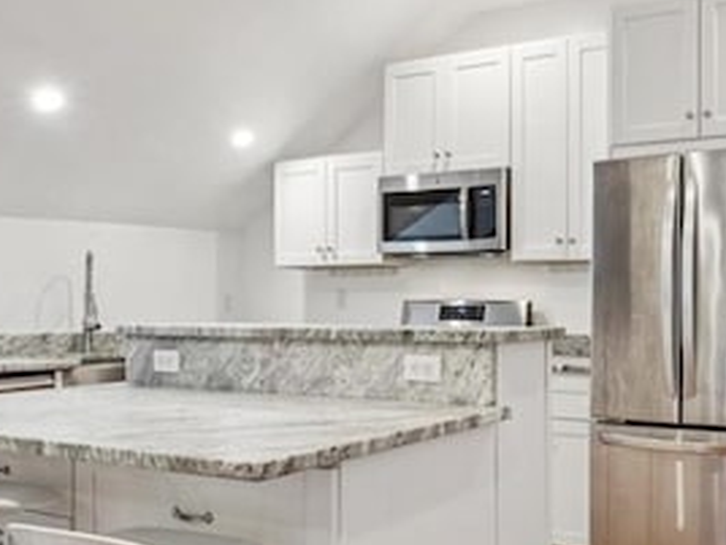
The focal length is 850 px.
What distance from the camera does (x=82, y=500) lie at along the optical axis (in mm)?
2081

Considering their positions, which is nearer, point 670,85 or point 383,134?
point 670,85

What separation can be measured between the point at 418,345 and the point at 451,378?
118 mm

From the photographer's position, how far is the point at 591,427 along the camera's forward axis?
3.32 m

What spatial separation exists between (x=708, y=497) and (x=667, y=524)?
19cm

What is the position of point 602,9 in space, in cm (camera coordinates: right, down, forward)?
(123, -134, 428)

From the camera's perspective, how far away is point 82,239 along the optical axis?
4.96 meters

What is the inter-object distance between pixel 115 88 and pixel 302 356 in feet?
7.75

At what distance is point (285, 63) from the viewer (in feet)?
15.3

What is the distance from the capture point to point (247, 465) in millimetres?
1393

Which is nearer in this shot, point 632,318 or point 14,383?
point 632,318

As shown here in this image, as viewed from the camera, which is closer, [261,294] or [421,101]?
[421,101]

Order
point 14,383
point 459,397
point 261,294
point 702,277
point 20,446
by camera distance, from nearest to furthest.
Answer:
point 20,446 → point 459,397 → point 702,277 → point 14,383 → point 261,294

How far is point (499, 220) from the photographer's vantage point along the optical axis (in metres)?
4.12

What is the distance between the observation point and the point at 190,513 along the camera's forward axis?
187 centimetres

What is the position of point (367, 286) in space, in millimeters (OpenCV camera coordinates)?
(49, 86, 5144)

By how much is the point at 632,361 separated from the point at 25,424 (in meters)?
2.12

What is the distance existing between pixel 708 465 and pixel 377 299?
2479mm

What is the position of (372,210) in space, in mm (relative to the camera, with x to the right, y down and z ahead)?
(78, -341, 4844)

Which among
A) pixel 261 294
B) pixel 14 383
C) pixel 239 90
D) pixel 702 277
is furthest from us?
pixel 261 294

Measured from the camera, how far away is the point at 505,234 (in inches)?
162

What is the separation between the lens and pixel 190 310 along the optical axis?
18.2 ft

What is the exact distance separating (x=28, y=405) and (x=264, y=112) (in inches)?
112
